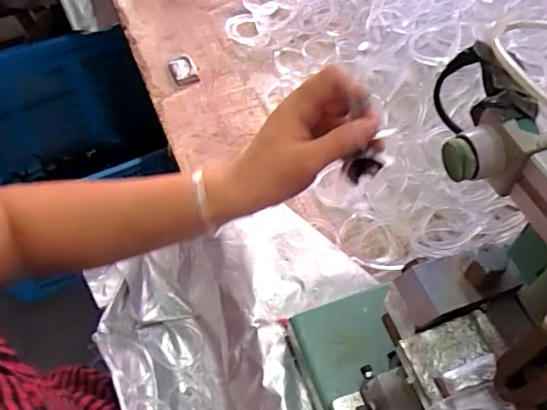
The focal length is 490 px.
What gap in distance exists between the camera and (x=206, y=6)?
2.387 ft

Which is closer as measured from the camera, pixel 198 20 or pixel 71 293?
pixel 198 20

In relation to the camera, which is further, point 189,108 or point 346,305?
point 189,108

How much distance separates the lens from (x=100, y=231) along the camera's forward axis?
0.413 meters

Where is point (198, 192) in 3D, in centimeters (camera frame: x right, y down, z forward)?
(-5.9, -1.0, 39.3)

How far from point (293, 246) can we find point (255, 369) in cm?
11.9

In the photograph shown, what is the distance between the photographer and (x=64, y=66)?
1.312m

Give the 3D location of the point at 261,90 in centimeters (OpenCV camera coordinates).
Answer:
(-1.5, -14.8, 63.5)

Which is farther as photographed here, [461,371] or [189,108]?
[189,108]

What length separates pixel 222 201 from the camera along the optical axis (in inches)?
15.05

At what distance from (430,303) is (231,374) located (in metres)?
0.250

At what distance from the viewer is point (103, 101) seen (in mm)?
1430

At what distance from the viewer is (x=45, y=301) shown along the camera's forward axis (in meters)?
1.204

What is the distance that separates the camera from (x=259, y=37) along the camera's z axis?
676mm

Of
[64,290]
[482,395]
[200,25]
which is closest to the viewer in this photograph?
[482,395]

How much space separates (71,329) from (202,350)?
0.766 metres

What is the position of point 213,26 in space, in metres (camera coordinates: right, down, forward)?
(-0.085, -0.254, 0.705)

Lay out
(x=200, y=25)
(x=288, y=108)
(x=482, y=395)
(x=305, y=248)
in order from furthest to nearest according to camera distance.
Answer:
1. (x=200, y=25)
2. (x=305, y=248)
3. (x=288, y=108)
4. (x=482, y=395)

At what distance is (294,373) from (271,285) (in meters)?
0.081

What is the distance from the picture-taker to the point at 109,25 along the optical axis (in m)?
1.106

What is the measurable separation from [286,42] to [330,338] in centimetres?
43.1

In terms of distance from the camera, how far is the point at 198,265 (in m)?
0.520

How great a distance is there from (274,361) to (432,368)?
20.4 centimetres
